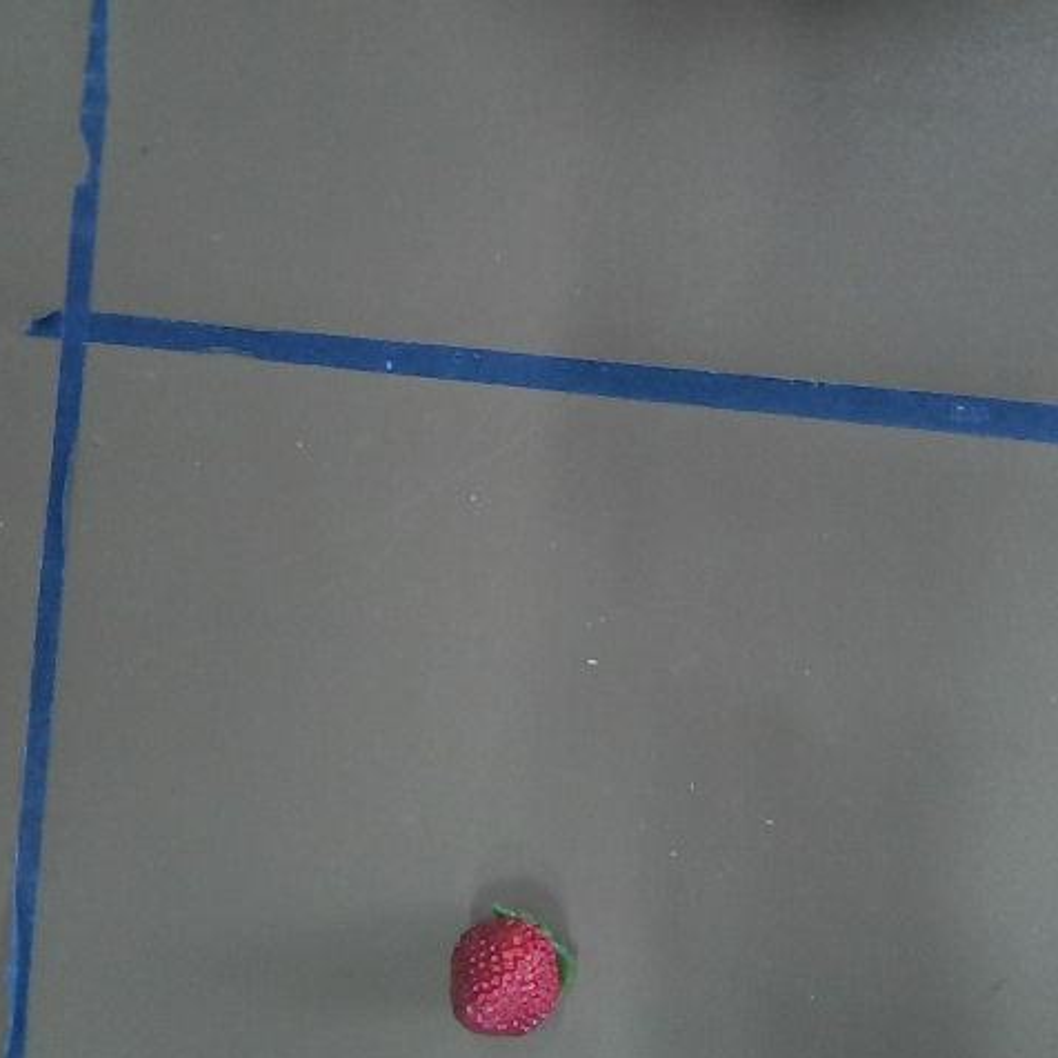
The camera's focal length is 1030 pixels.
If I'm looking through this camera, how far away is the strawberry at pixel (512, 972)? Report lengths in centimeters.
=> It's roughly 27.8 cm from the lens.
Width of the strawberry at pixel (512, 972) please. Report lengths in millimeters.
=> 33 mm, roughly.
